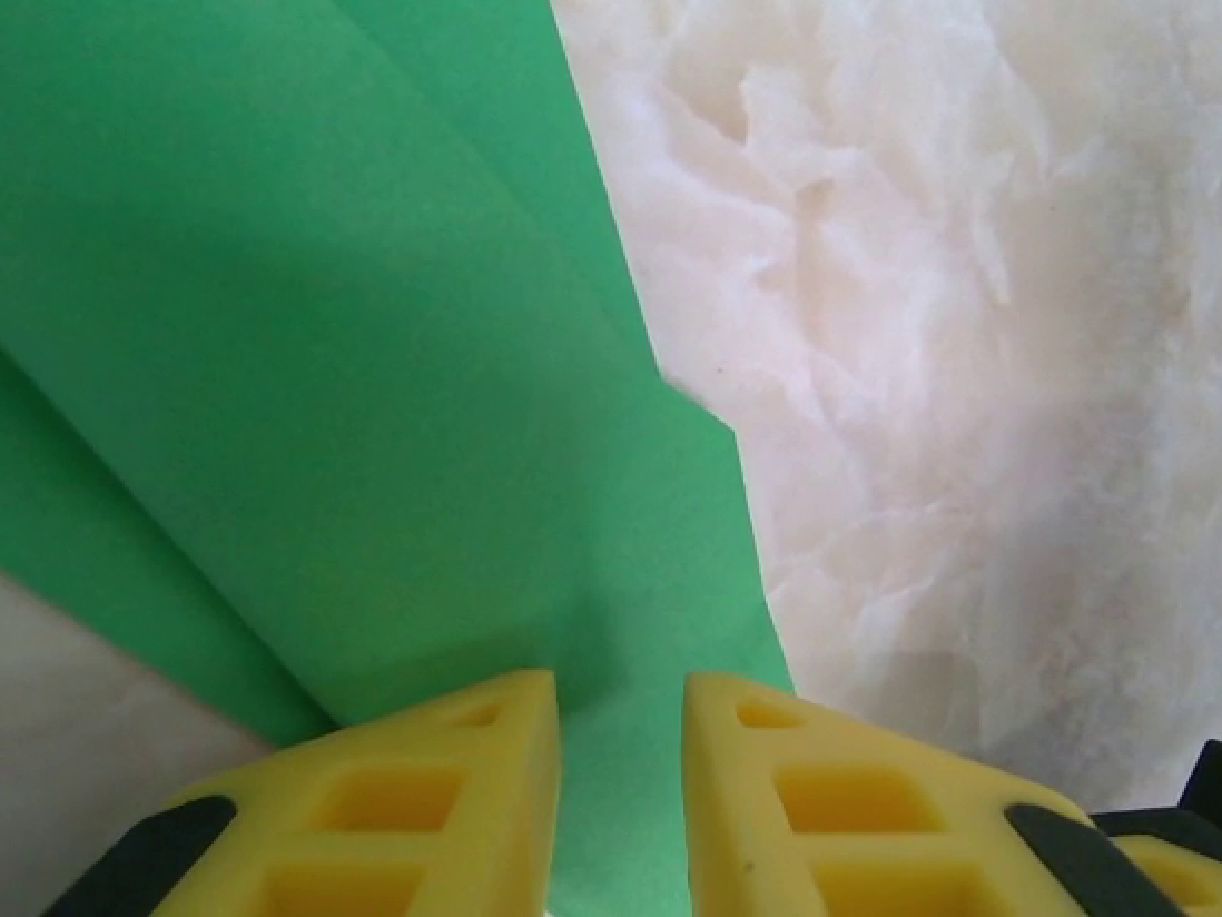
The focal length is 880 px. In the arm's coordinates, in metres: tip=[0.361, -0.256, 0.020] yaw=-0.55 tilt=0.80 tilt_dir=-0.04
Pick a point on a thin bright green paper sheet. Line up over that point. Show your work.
Thin bright green paper sheet: pixel (323, 332)
Spot straight below the gripper: (596, 697)
Gap right in the picture ≈ -0.030 m
Gap up in the picture ≈ 0.041 m
Picture right, in the arm's axes = (cos(yaw), sin(yaw)) = (cos(-0.55), sin(-0.55)) = (0.853, -0.523)
Picture up, in the arm's axes = (-sin(yaw), cos(yaw)) = (0.523, 0.853)
Move = gap right × picture right + gap up × picture up = -0.030 × (0.853, -0.523) + 0.041 × (0.523, 0.853) = (-0.004, 0.051) m
Goal = tip + move = (0.361, -0.256) + (-0.004, 0.051) = (0.357, -0.205) m
Length of the move = √((-0.004)² + 0.051²) = 0.051 m
Already lined up (within 0.02 m)? 0.051 ≥ 0.02, so no
